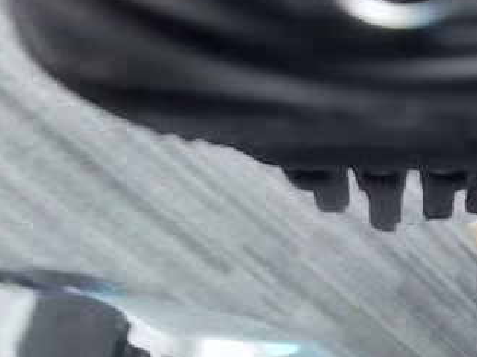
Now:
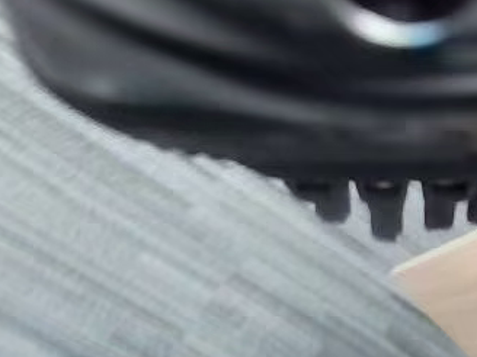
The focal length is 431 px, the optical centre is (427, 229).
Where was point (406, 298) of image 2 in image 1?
[473, 250]
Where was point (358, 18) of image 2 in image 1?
moved
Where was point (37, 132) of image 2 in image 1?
hidden
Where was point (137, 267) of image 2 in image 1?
[259, 190]
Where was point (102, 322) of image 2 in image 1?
[230, 234]
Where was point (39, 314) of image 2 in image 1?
[181, 220]
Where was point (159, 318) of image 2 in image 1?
[275, 237]
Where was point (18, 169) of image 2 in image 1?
hidden
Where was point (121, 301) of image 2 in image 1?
[246, 218]
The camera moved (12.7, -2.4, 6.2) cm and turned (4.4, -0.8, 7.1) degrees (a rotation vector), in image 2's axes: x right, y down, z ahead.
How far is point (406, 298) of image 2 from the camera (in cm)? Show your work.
Same point in image 1: (473, 250)
Lens distortion: small
Corrected for the turn = (473, 250) rotated by (-4.4, 0.8, -7.1) degrees = (484, 277)
Parallax in x = 484 - 406 = 78 px
Pixels from centre = 484 - 427 = 57 px
Depth = (focal length * move right - pixels from centre * move ahead) / parallax = (431 * 12.7 - 57 * 6.2) / 78 = (5473.7 - 353.4) / 78 = 5120.3 / 78 = 65.6 cm
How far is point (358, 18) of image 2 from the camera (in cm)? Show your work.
Same point in image 1: it moved, so can't triangulate
Estimated depth: about 4.9 cm
